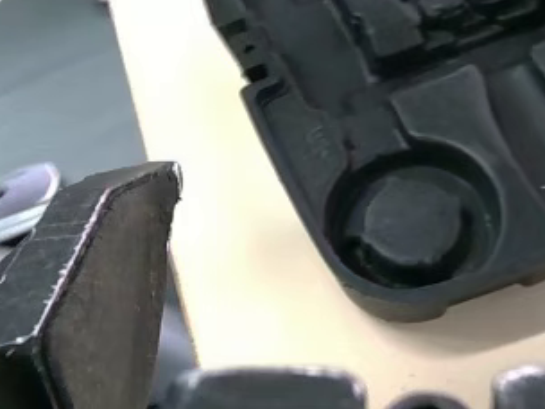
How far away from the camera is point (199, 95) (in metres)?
0.303

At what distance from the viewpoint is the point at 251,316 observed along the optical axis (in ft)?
0.809

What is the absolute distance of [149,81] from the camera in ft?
1.027

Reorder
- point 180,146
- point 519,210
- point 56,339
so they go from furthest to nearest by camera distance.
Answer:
point 180,146
point 519,210
point 56,339

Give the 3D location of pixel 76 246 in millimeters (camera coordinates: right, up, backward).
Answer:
(-18, -4, -70)

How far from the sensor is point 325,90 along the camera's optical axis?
0.284 m

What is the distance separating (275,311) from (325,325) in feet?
0.060

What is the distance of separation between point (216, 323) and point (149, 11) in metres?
0.163

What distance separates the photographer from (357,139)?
0.255 metres

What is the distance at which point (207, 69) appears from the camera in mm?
310

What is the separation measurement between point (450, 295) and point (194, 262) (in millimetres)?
97

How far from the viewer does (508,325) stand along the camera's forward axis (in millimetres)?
226

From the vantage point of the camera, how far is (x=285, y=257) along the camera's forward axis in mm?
255

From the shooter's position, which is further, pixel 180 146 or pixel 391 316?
pixel 180 146

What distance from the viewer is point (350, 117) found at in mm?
265

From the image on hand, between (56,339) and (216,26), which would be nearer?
(56,339)

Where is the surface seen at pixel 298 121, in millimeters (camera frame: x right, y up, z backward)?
(10, 30, -257)

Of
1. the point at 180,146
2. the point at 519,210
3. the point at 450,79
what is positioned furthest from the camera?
the point at 180,146

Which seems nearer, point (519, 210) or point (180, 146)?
point (519, 210)

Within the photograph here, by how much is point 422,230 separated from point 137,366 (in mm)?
160

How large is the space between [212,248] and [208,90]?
0.247 ft

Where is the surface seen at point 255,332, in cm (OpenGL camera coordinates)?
(-0.5, -4.2, -24.3)
